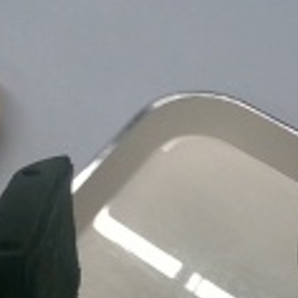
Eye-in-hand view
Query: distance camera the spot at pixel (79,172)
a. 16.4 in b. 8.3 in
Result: b
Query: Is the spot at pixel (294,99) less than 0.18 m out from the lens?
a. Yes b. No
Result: b
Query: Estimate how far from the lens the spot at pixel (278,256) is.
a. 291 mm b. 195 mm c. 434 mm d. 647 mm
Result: b
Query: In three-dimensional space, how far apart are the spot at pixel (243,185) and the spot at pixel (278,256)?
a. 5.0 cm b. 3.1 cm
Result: b
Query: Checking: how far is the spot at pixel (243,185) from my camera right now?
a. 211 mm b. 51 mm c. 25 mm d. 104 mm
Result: a
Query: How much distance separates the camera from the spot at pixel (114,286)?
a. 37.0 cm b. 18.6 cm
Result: b
